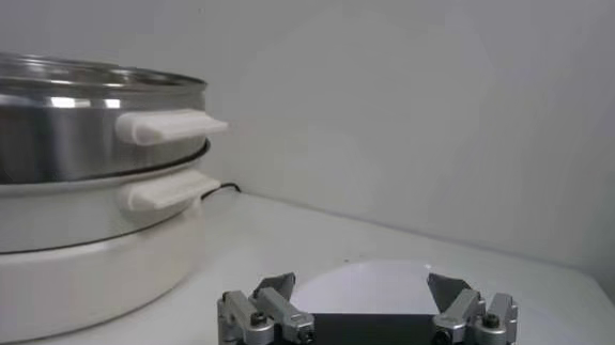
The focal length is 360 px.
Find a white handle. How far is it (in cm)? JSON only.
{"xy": [145, 128], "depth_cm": 27.4}
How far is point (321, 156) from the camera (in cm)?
63.0
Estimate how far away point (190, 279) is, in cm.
41.5
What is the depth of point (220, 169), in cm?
70.7
